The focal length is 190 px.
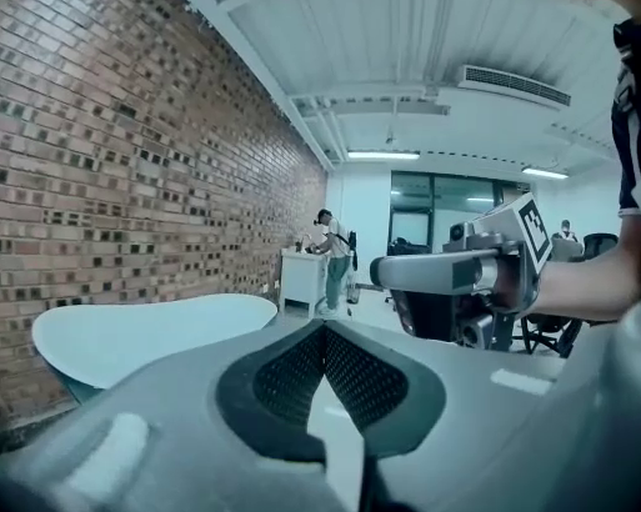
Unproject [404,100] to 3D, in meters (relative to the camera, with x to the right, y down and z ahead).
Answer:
(1.078, -1.929, 1.781)

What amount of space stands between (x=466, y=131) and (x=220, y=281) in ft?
12.526

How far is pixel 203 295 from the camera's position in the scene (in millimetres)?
1217

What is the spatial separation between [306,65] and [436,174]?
3.397 metres

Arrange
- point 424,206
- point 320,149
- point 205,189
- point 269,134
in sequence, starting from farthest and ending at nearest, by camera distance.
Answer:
point 424,206 > point 320,149 > point 269,134 > point 205,189

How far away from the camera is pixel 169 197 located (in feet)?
2.801

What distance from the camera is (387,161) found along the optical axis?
3.497m

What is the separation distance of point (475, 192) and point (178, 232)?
4.989m

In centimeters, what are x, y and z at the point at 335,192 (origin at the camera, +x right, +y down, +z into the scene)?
(31.6, -131.4, 377.3)

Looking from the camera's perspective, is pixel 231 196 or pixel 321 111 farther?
pixel 321 111

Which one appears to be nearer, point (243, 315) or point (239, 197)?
point (243, 315)

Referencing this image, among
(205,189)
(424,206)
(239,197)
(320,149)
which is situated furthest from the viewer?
(424,206)

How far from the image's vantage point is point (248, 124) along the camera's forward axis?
130.1cm

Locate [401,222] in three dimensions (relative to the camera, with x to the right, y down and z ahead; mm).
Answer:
(1702, -665, 3721)

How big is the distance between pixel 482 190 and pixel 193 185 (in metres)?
5.032

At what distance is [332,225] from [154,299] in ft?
6.358

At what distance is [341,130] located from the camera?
2720 millimetres

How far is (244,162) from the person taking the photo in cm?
138.9

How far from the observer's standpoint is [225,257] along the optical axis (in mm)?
1393

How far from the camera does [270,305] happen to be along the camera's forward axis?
1295mm

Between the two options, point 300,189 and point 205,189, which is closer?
point 205,189

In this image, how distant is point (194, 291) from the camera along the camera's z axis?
1.135 metres

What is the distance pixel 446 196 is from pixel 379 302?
2.682 meters
